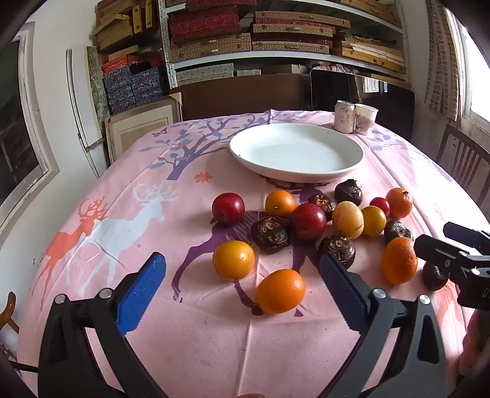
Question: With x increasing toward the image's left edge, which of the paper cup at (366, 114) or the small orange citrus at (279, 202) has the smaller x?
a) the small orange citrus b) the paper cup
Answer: b

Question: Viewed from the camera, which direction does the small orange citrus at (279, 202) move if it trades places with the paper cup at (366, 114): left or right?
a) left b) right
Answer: b

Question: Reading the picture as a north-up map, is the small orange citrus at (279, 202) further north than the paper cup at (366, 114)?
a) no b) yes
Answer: a

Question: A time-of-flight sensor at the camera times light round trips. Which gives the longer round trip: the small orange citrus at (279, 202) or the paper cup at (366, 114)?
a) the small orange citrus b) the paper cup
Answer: b

